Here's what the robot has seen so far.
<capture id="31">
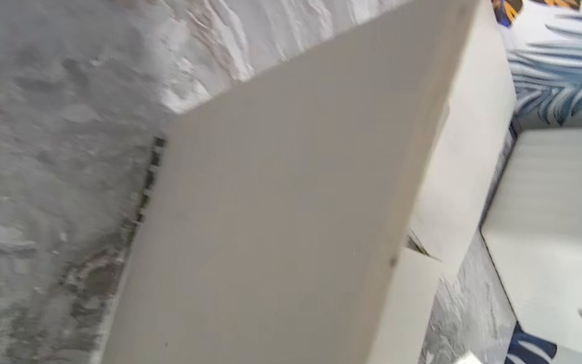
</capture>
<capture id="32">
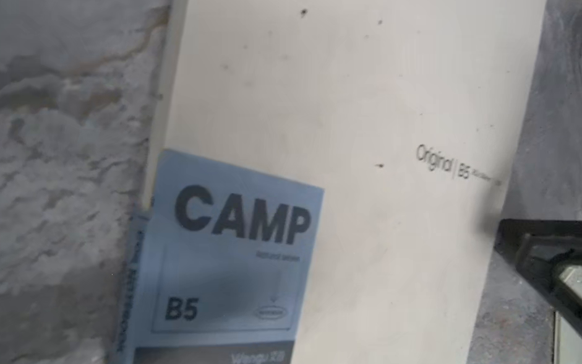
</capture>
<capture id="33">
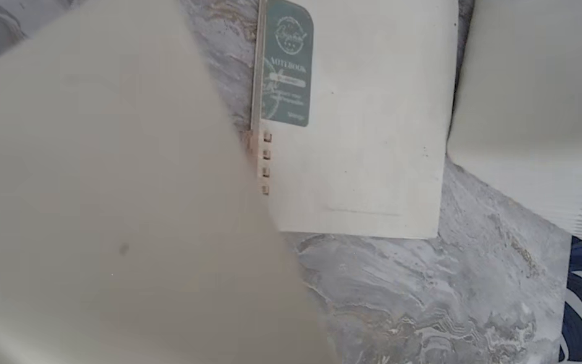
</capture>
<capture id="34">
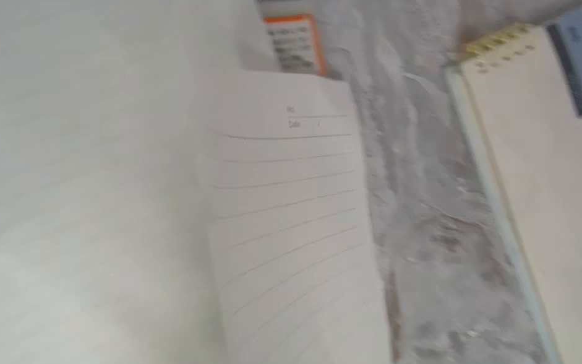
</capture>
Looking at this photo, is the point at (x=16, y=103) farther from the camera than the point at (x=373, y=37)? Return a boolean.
False
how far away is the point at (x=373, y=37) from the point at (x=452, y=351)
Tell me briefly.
16.2 cm
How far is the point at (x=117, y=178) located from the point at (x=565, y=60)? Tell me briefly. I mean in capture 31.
~54.8 cm
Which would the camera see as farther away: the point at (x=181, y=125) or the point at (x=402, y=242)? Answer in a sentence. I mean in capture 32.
The point at (x=402, y=242) is further away.
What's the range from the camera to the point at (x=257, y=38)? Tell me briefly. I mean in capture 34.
20.4 cm or so.
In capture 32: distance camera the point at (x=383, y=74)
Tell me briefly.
About 14.7 cm from the camera.
